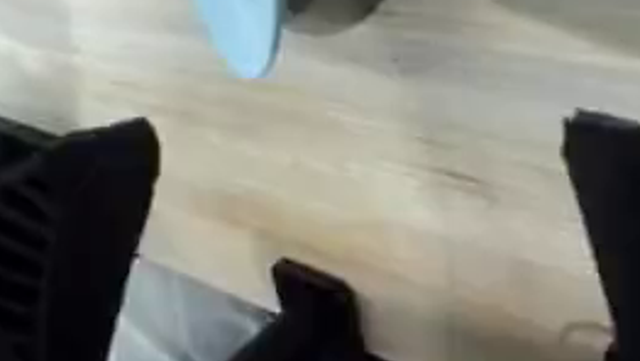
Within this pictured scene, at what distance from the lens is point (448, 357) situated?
1.258ft

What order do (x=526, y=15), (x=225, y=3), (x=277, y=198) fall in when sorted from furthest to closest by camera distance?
(x=277, y=198)
(x=225, y=3)
(x=526, y=15)

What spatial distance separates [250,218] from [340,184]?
7.5 cm

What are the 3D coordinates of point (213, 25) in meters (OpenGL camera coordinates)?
(-0.039, 0.057, -0.325)

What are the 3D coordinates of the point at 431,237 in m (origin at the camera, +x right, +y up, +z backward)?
(0.043, -0.022, -0.350)

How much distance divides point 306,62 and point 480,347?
13.4 cm

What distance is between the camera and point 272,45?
0.883 feet

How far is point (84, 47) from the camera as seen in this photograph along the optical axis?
1.472 feet

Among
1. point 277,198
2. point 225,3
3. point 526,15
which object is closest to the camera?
point 526,15

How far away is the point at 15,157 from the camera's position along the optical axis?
542mm

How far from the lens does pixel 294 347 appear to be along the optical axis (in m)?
0.398

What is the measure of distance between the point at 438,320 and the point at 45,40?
253 millimetres

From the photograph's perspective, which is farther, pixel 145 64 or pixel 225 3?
pixel 145 64

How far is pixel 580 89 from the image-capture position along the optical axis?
26.6cm

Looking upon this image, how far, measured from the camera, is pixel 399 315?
0.391m

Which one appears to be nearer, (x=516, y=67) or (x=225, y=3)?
(x=516, y=67)

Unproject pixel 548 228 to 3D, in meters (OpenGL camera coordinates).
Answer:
(0.078, -0.016, -0.306)

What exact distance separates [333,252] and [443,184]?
8.5cm

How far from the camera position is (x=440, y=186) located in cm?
33.0

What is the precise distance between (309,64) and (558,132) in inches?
4.15

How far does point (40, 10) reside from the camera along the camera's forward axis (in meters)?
0.459

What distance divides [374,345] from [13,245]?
0.928 feet
